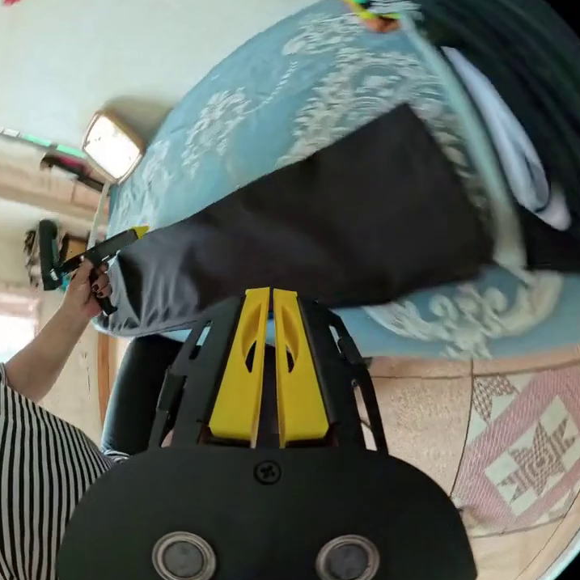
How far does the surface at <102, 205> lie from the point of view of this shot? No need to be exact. 47 inches
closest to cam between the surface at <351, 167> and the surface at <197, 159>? the surface at <351, 167>
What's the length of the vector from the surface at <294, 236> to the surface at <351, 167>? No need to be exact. 5 inches
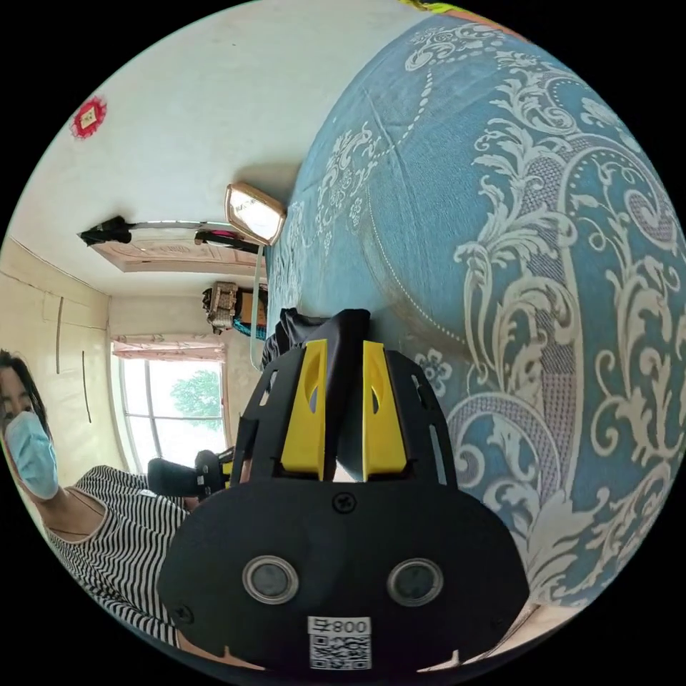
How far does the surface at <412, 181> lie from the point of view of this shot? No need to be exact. 7 inches
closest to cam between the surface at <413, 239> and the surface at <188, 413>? the surface at <413, 239>
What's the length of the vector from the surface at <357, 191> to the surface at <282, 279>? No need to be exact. 28 inches
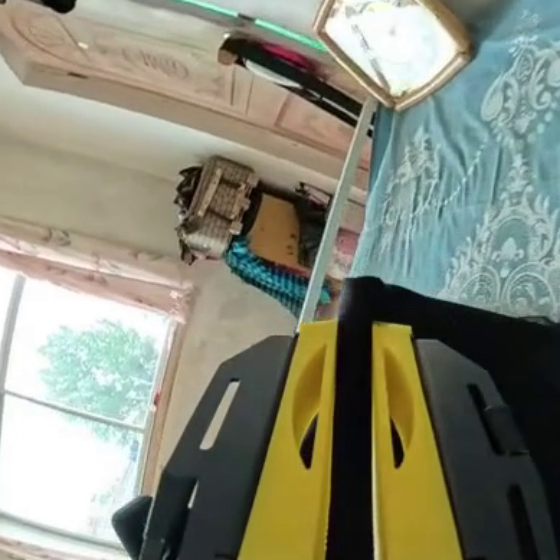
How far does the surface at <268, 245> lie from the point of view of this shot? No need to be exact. 117 inches
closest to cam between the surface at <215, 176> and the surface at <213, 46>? the surface at <213, 46>
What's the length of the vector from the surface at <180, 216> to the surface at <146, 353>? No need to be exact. 61 inches
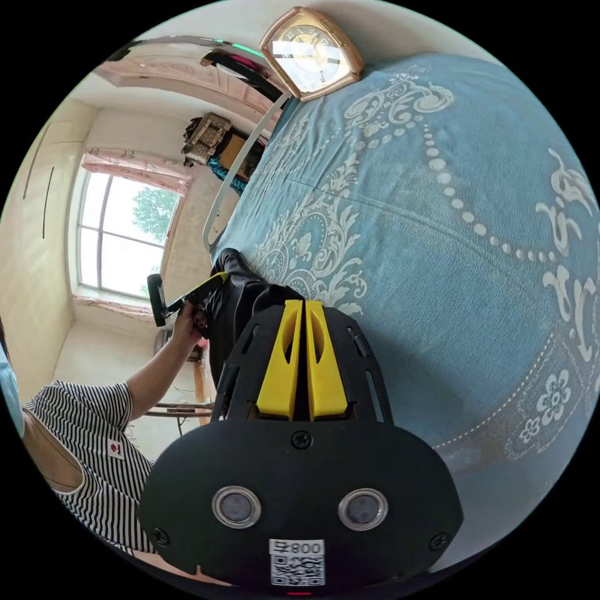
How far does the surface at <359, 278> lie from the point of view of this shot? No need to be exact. 8 inches
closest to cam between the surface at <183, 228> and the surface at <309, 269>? the surface at <309, 269>
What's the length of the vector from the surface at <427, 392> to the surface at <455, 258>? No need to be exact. 5 inches
